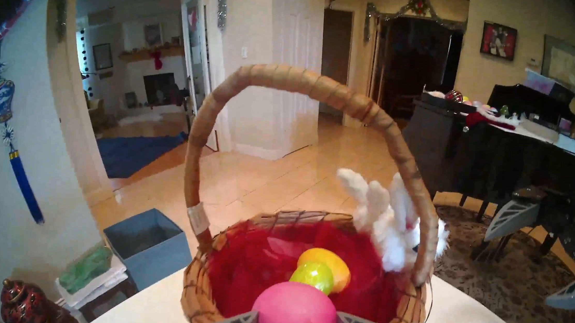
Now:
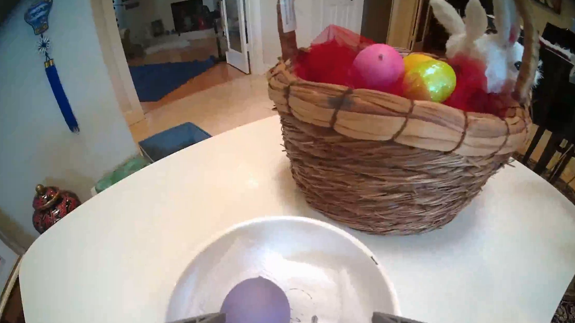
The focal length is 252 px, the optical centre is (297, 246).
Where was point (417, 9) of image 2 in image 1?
[370, 82]
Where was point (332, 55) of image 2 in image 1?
[245, 243]
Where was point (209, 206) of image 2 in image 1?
out of view
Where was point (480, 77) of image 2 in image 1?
[378, 261]
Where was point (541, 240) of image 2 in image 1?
out of view
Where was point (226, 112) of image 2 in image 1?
hidden
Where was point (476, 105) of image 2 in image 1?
[374, 291]
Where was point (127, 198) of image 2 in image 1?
out of view
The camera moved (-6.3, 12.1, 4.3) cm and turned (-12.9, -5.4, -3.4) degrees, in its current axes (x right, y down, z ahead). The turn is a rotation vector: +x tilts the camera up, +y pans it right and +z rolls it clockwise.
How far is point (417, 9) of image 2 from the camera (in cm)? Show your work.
Same point in image 1: (370, 82)
Lens distortion: too large to triangulate
Depth by eye ≈ 309.5 cm
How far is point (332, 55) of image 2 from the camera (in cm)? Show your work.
Same point in image 1: (245, 243)
Lens distortion: too large to triangulate
Depth by eye ≈ 23.0 cm
